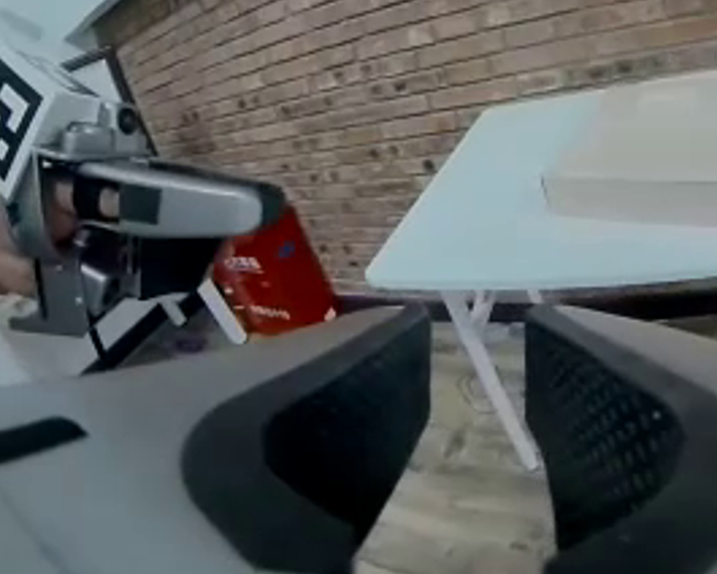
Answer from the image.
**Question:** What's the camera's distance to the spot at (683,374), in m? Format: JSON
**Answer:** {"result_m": 0.068}

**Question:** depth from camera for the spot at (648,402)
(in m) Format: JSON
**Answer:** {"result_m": 0.069}

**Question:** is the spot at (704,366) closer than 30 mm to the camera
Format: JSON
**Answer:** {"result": false}

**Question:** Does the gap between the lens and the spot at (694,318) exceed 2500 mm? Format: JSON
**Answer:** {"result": false}

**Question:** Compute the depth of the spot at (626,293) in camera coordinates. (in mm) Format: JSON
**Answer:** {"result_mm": 1090}

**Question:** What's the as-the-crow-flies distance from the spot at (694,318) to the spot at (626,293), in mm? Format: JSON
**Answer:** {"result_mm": 229}

